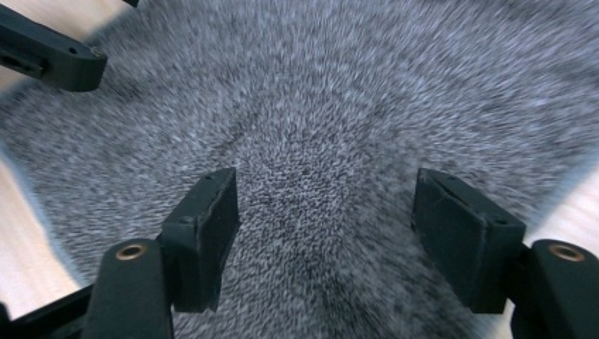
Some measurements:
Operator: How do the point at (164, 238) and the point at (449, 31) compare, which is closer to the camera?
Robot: I'd say the point at (164, 238).
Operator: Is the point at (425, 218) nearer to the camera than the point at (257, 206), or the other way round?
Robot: The nearer one is the point at (425, 218).
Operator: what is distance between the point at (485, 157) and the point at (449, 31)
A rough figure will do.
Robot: Straight line: 7 centimetres.
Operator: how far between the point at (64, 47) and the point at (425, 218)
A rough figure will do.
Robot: The distance is about 15 centimetres.
